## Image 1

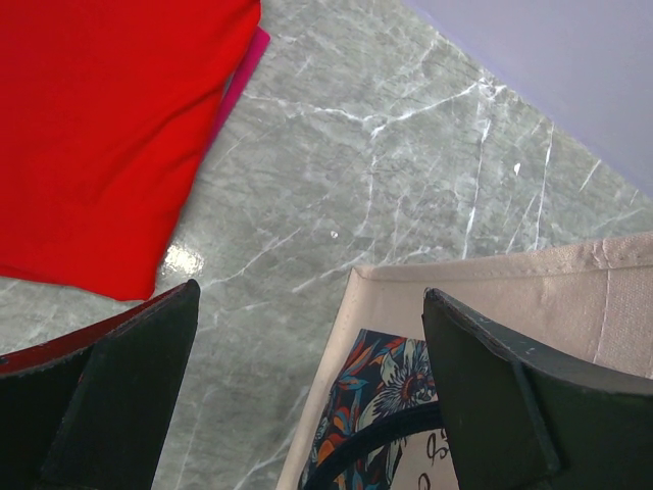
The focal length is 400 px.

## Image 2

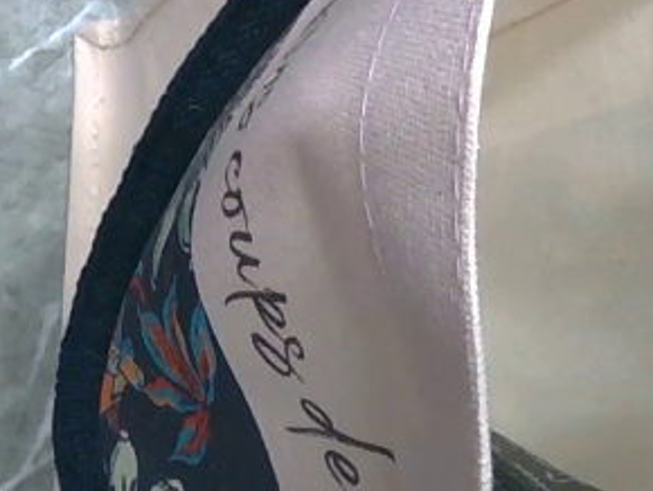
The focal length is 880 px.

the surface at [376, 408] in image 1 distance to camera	25.9cm.
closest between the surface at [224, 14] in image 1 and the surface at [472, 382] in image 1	The surface at [472, 382] in image 1.
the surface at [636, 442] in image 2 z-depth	31.1cm.
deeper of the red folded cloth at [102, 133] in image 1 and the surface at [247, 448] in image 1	The surface at [247, 448] in image 1.
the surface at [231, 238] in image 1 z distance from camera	34.3cm.
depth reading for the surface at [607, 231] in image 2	33.0cm.
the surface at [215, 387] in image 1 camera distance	32.6cm.
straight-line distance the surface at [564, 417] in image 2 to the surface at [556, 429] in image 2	0.5cm.
